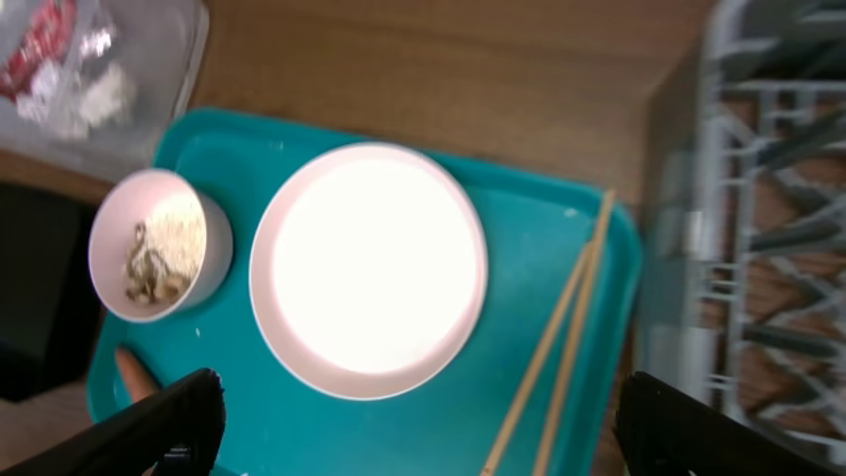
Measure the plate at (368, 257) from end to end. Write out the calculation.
Actual span ≈ 18.8 cm
Endpoints: (368, 143), (368, 398)
Apparent span = 398 − 143 = 255 px
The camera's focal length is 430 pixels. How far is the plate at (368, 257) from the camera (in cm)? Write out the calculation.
Depth = focal length × actual span / apparent span = 430 × 18.8 / 255 = 31.7 cm
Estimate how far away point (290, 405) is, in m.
0.339
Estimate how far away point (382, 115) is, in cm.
35.2
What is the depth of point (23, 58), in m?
0.416
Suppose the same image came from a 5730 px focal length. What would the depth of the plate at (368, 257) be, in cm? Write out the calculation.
Depth = focal length × actual span / apparent span = 5730 × 18.8 / 255 = 422.4 cm
